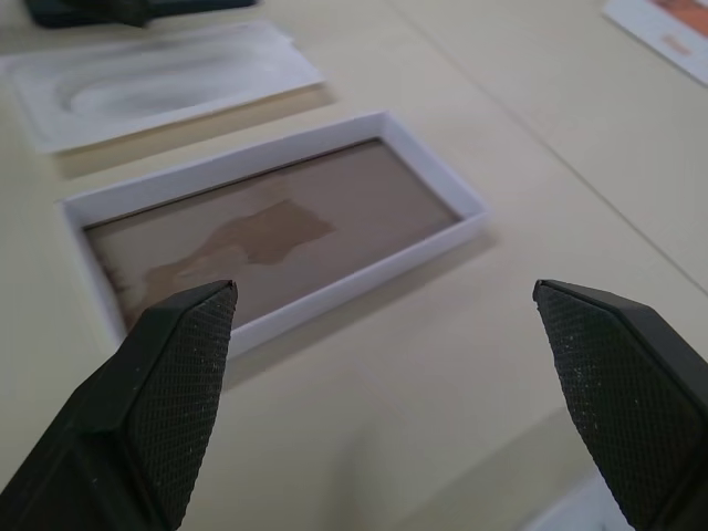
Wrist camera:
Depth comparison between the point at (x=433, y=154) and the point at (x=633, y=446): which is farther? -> The point at (x=433, y=154), I'd say.
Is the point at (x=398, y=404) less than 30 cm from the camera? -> Yes.
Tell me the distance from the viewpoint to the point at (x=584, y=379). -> Approximately 8.2 cm.
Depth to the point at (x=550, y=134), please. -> About 29.7 cm.
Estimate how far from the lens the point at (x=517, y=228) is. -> Its depth is about 23.4 cm.
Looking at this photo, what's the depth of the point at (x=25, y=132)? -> Around 22.5 cm.
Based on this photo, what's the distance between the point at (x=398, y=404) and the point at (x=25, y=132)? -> Around 23.2 cm, point to point.
